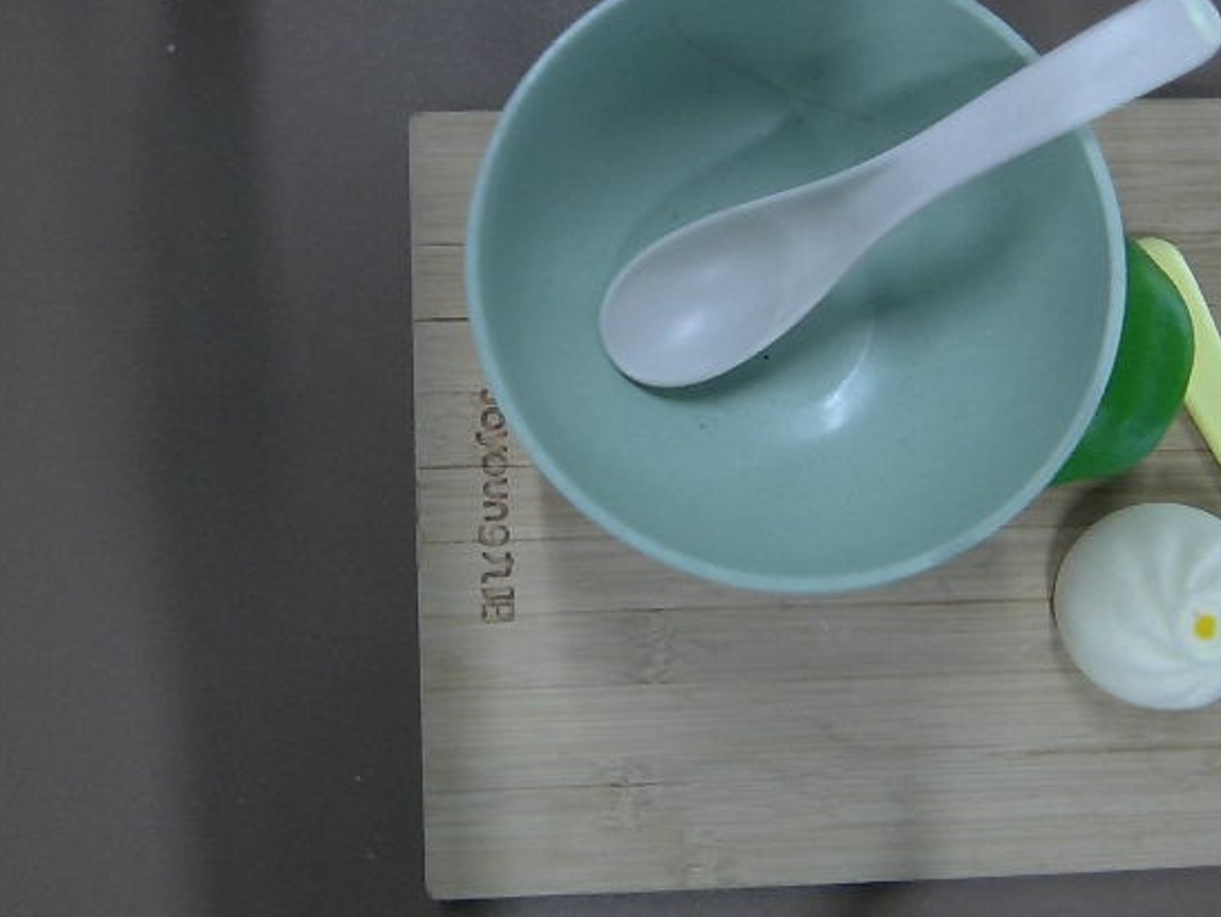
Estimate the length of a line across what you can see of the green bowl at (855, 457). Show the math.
Actual size ≈ 13.6 cm
Opposite edges: (606, 0), (980, 540)
Apparent size = sqrt((980 - 606)^2 + (540 - 0)^2) = 657 px
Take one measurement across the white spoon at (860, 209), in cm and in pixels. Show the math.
Actual size ≈ 15.1 cm
Opposite edges: (608, 354), (1214, 8)
Apparent size = sqrt((1214 - 608)^2 + (354 - 8)^2) = 698 px
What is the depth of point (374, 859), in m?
0.32
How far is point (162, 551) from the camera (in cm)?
32.1
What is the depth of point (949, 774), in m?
0.32
